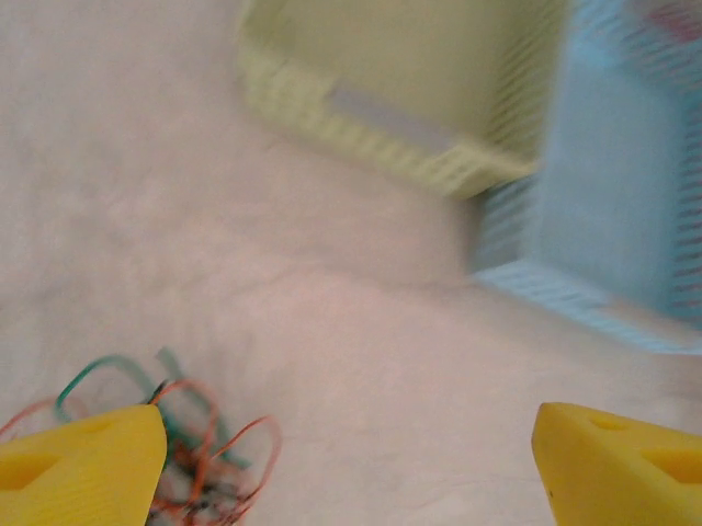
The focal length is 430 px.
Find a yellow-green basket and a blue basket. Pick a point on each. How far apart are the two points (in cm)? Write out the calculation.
Yellow-green basket: at (430, 90), depth ≈ 36.6 cm
Blue basket: at (593, 238), depth ≈ 38.2 cm
Offset across the image ≈ 19.5 cm
Depth offset = 38.2 − 36.6 = 1.6 cm
Straight-line distance = √(offset across the image² + depth offset²) = √(19.5² + 1.6²) = 19.6 cm
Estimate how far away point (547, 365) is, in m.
0.346
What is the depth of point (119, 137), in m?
0.295
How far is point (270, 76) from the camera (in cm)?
25.8
